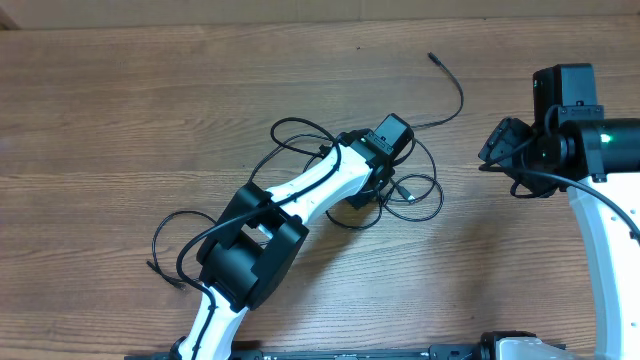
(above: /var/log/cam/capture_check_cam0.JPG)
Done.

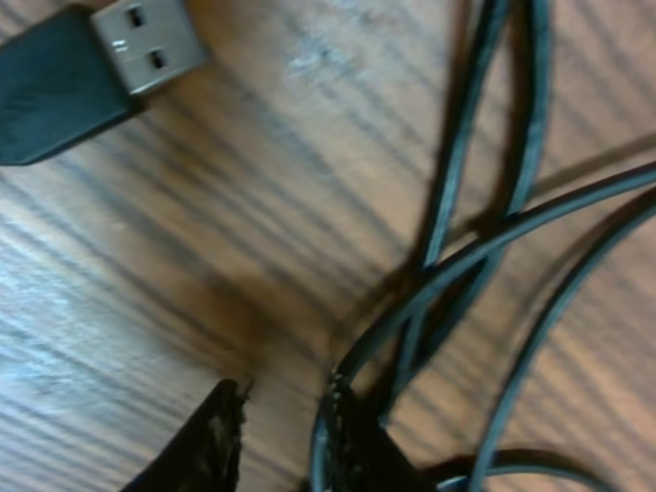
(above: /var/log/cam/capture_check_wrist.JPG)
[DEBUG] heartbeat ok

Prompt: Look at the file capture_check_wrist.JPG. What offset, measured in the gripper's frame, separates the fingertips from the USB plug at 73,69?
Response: Move the gripper 28 millimetres to the left, 67 millimetres up and 6 millimetres back.

